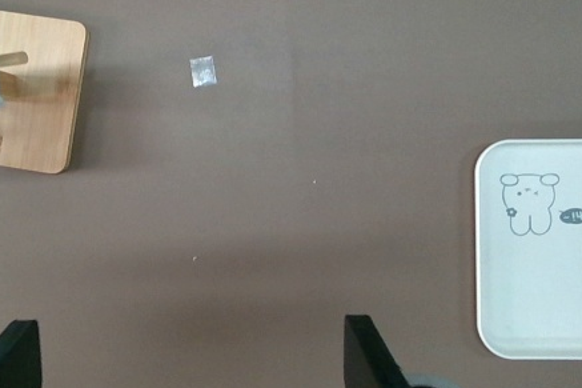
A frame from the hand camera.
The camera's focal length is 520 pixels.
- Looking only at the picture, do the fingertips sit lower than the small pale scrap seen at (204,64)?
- yes
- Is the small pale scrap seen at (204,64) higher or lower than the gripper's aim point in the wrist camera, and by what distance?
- 4.0 in up
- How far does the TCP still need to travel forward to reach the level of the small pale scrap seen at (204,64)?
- roughly 15.3 in
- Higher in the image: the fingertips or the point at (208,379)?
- the fingertips
